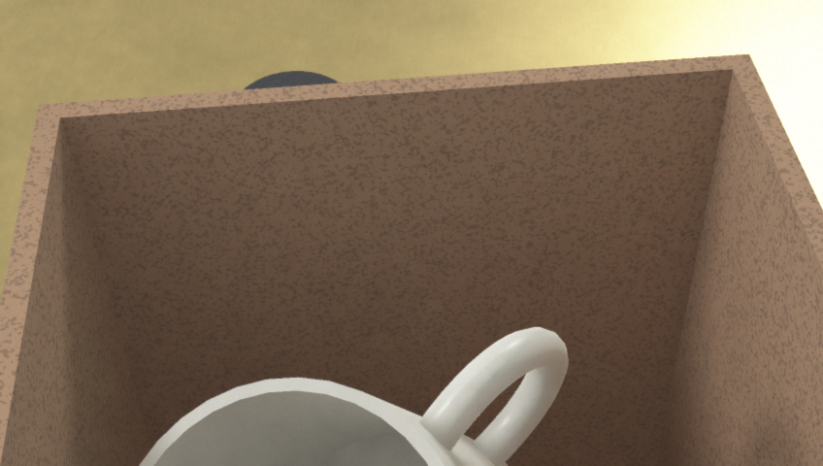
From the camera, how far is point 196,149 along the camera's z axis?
35.8 cm

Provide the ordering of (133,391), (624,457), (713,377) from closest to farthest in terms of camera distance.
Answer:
1. (713,377)
2. (133,391)
3. (624,457)

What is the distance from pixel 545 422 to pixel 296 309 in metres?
0.111

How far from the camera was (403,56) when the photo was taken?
0.730m

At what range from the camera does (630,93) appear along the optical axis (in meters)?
0.358

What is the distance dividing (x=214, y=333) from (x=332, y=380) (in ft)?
0.152

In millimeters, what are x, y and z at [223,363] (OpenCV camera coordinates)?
(-63, 44, 423)

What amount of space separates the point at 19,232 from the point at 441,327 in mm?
154

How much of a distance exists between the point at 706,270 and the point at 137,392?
0.193m

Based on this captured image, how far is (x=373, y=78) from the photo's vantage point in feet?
2.349

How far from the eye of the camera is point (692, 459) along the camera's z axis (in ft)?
1.419

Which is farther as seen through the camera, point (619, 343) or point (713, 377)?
point (619, 343)

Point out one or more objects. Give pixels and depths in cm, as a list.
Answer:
- mug (362,437): 37.4 cm

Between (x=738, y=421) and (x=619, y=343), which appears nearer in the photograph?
(x=738, y=421)

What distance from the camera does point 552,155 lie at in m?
0.372

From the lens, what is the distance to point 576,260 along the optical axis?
1.325 ft

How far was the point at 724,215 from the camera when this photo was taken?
0.374m

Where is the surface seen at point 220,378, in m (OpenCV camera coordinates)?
(-0.064, 0.049, 0.428)
